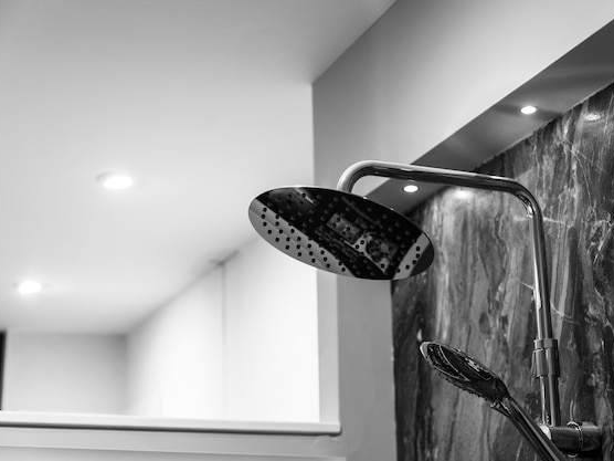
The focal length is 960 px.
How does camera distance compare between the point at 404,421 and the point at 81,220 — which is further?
the point at 81,220

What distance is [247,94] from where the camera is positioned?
237 cm

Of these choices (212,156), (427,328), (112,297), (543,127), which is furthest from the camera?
(112,297)

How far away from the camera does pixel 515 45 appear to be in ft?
4.95

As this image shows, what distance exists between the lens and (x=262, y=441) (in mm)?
1893

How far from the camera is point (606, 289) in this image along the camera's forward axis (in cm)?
139

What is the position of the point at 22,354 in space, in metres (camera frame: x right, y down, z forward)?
(-1.53, 0.67, 5.21)

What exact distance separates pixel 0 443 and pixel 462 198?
950 millimetres

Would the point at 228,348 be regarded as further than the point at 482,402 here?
Yes

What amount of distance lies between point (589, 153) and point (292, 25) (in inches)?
32.2

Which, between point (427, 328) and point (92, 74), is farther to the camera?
point (92, 74)

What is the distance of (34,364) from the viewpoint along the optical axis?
17.2 ft

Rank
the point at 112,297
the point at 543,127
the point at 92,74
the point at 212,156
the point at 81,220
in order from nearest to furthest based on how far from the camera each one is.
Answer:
the point at 543,127
the point at 92,74
the point at 212,156
the point at 81,220
the point at 112,297

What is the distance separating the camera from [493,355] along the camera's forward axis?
65.6 inches

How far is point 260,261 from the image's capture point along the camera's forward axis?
3.44m

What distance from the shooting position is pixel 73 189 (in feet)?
10.0

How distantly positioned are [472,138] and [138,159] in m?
1.38

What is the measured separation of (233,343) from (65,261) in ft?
2.54

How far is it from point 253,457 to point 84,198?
150 centimetres

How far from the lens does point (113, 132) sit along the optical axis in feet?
8.57

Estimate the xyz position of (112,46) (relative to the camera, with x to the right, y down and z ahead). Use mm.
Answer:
(-430, -405, 2133)

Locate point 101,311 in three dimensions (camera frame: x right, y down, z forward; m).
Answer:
(-1.01, 0.40, 4.75)

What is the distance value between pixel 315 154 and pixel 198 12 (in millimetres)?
452
